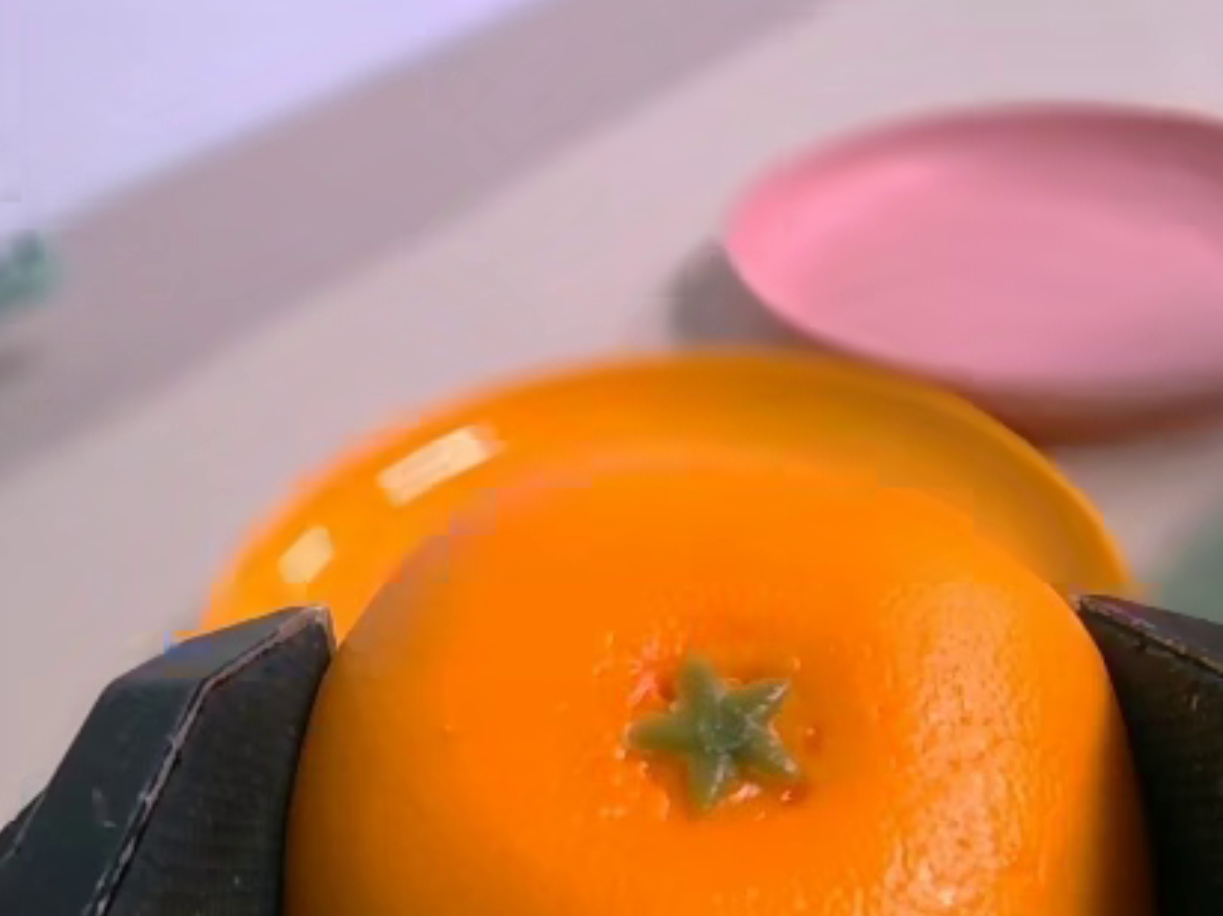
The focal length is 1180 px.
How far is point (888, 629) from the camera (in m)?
0.083
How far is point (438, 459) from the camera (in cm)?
30.9
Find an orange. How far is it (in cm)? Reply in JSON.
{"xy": [712, 831], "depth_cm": 7.5}
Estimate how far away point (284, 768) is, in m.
0.086
